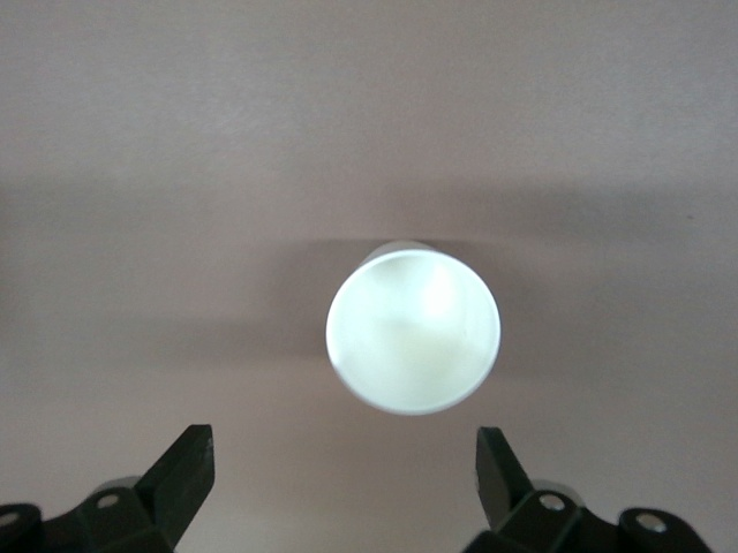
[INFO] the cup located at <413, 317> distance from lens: 277 millimetres
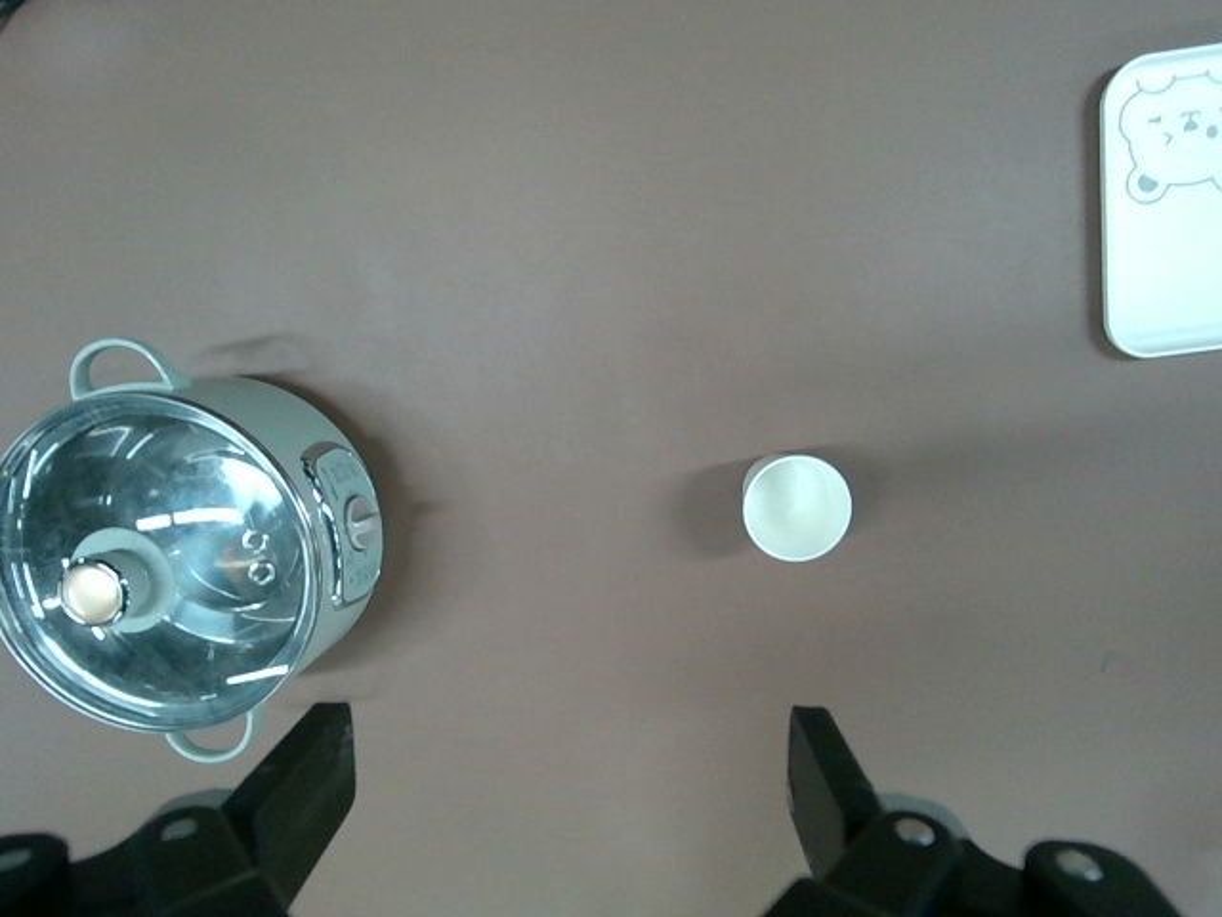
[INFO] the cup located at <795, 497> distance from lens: 541 millimetres
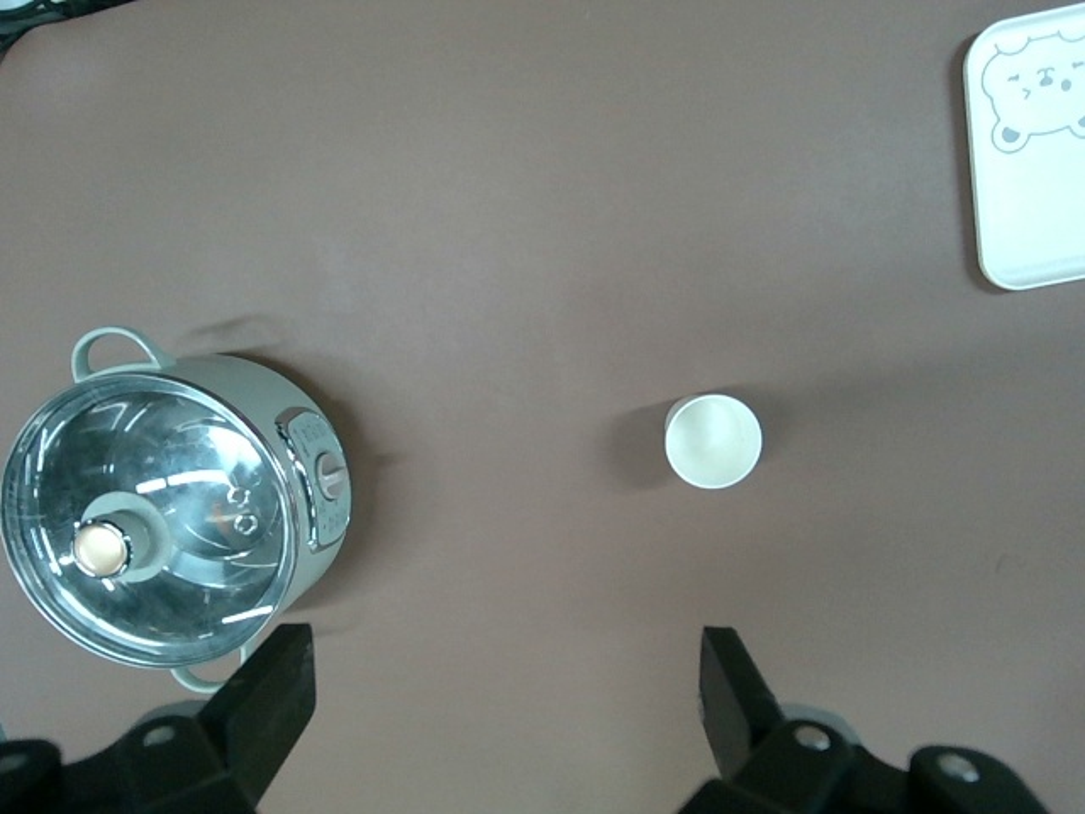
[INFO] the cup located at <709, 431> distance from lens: 543 millimetres
